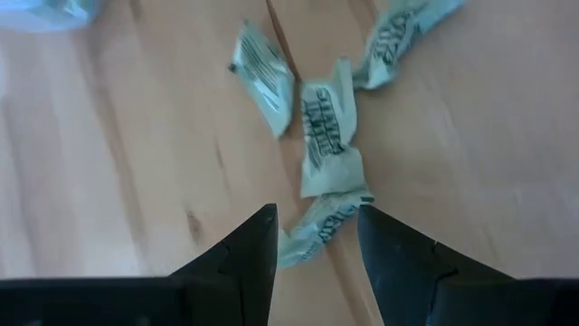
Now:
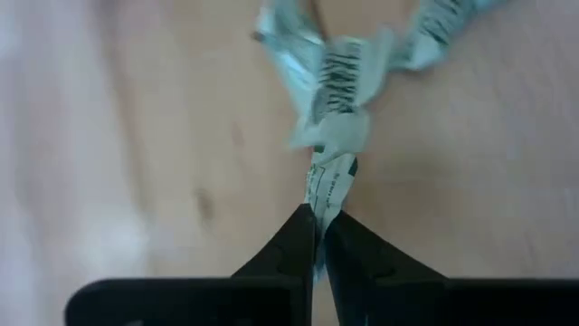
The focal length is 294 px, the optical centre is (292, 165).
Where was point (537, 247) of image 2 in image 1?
[494, 243]
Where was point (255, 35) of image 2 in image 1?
[232, 67]
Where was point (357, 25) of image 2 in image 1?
[320, 53]
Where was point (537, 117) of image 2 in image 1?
[483, 125]
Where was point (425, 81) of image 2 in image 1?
[384, 99]
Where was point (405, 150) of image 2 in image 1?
[371, 163]
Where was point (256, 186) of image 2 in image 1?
[240, 205]
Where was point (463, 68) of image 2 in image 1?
[416, 85]
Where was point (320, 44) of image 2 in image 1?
[287, 72]
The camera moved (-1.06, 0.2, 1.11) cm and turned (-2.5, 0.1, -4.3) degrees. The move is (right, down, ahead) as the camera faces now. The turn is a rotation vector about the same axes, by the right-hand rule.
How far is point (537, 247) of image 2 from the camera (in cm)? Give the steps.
Match in image 1: (494, 243)
Lens distortion: small
Without the rotation = (494, 243) rotated by (2.5, -0.1, 4.3) degrees = (485, 244)
Parallax in x = 485 - 537 = -52 px
Pixels from centre = 485 - 292 = 193 px
Depth = (focal length * move right - pixels from centre * move ahead) / parallax = (294 * (-1.06) - 193 * 1.11) / (-52) = (-311.64 - 214.23) / (-52) = -525.87 / (-52) = 10.1 cm
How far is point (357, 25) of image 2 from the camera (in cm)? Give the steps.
Match in image 1: (320, 53)
Lens distortion: small
Without the rotation = (320, 53) rotated by (2.5, -0.1, 4.3) degrees = (329, 41)
Parallax in x = 329 - 357 = -28 px
Pixels from centre = 329 - 292 = 37 px
Depth = (focal length * move right - pixels from centre * move ahead) / parallax = (294 * (-1.06) - 37 * 1.11) / (-28) = (-311.64 - 41.07) / (-28) = -352.71 / (-28) = 12.6 cm
